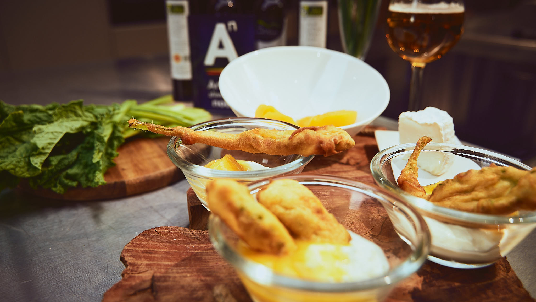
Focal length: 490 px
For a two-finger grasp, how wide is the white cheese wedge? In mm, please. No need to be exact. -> About 51 millimeters across.
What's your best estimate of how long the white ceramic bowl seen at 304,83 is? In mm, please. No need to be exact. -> It comes to about 178 millimeters.
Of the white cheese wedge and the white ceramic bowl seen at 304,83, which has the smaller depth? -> Pretty sure it's the white cheese wedge.
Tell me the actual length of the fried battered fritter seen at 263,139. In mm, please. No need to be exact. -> About 164 millimeters.
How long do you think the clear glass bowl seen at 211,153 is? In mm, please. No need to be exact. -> 110 millimeters or so.
